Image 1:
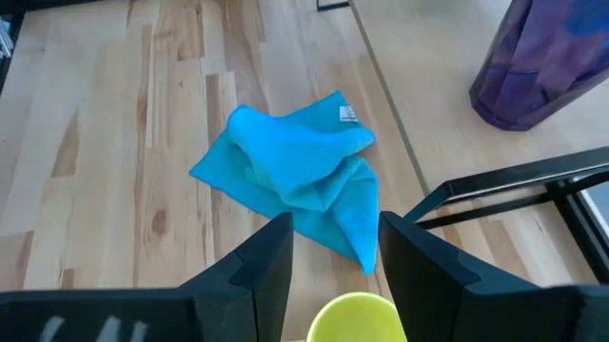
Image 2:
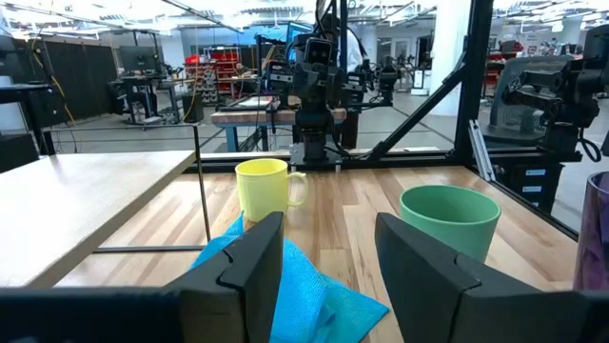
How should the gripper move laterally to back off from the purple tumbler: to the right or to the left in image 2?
left
